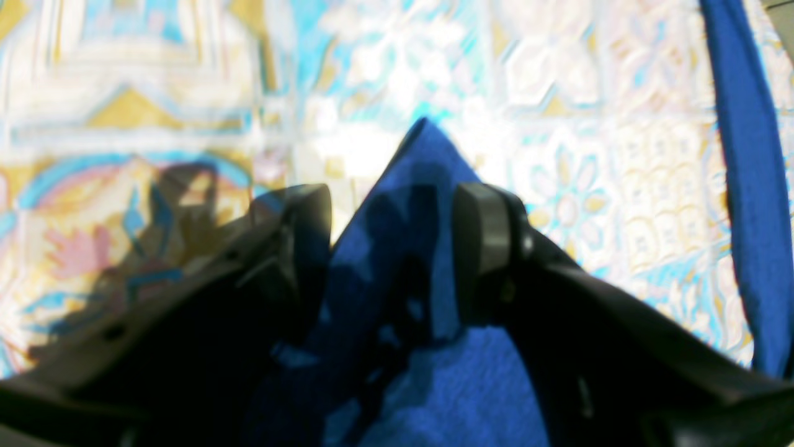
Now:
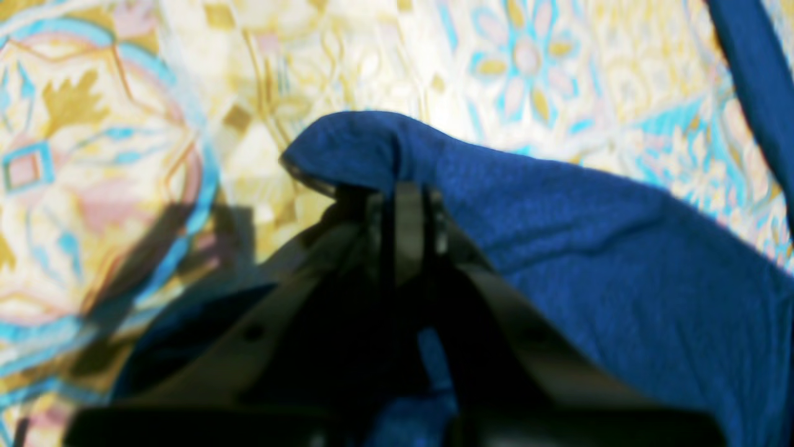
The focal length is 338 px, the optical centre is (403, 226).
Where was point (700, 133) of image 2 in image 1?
[692, 286]
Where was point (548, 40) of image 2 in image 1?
[586, 197]
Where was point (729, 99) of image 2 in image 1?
[723, 257]
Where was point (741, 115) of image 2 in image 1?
[731, 270]
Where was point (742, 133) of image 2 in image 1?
[728, 286]
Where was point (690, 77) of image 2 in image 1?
[694, 235]
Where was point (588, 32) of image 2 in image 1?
[619, 191]
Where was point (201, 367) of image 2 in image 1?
on the gripper
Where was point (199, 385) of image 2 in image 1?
on the gripper
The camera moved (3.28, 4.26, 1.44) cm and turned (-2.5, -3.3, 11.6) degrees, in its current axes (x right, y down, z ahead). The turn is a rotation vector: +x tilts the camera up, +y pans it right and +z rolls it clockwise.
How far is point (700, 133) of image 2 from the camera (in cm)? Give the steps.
Same point in image 1: (692, 286)
Lens distortion: small
With the camera's turn undone = (692, 286) rotated by (2.5, 3.3, -11.6) degrees = (732, 210)
Disparity in y = 210 - 133 = 77 px
Pixels from centre = 210 - 226 = -16 px
Depth = (focal length · move down - pixels from centre · move ahead) / disparity = (338 · 4.26 - (-16) · 1.44) / 77 = (1439.88 - (-23.04)) / 77 = 1462.92 / 77 = 19.0 cm
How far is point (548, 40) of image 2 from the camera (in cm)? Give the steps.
Same point in image 1: (586, 197)
Lens distortion: small
With the camera's turn undone = (586, 197) rotated by (2.5, 3.3, -11.6) degrees = (602, 141)
Disparity in y = 141 - 40 = 101 px
Pixels from centre = 141 - 226 = -85 px
Depth = (focal length · move down - pixels from centre · move ahead) / disparity = (338 · 4.26 - (-85) · 1.44) / 101 = (1439.88 - (-122.4)) / 101 = 1562.28 / 101 = 15.5 cm
